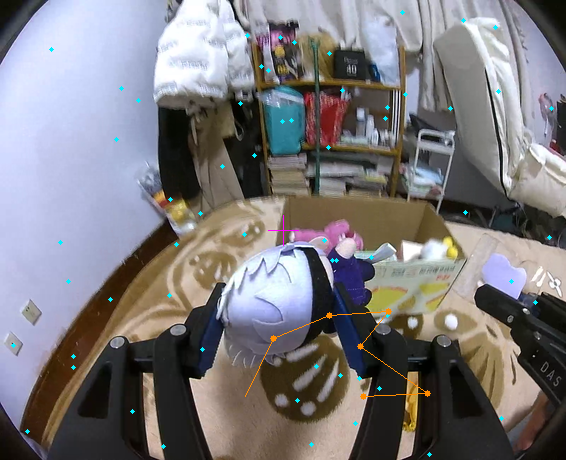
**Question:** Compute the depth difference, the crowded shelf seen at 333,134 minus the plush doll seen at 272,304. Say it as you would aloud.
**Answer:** Eighty-five centimetres

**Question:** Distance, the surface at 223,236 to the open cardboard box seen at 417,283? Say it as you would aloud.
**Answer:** Thirty-nine centimetres

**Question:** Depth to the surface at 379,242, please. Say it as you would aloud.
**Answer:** Thirty-six centimetres

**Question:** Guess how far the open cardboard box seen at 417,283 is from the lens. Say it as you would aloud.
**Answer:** Twenty-two centimetres

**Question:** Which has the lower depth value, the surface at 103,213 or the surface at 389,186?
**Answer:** The surface at 103,213

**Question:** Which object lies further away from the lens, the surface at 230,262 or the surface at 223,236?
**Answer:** The surface at 223,236

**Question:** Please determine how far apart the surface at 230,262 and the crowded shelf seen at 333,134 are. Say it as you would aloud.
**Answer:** Eighty-two centimetres

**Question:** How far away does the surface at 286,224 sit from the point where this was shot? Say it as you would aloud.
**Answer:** Thirty-two centimetres

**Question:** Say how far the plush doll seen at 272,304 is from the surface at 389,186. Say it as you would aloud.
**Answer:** One hundred sixteen centimetres

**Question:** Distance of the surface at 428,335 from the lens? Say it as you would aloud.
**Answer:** Twenty-three centimetres

